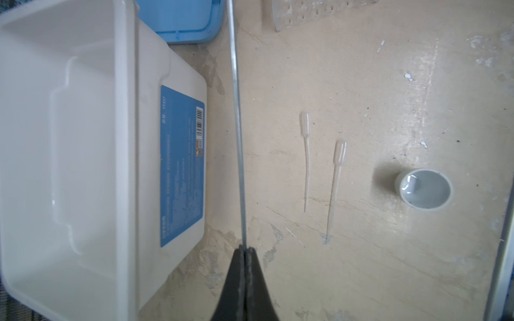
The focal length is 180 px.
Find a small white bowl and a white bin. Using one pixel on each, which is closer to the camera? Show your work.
Small white bowl: at (423, 186), depth ≈ 21.5 cm
White bin: at (86, 65), depth ≈ 29.7 cm
Comparison: 21.5 < 29.7
Answer: small white bowl
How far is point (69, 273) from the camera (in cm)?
25.1
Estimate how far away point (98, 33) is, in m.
0.219
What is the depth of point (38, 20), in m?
0.201
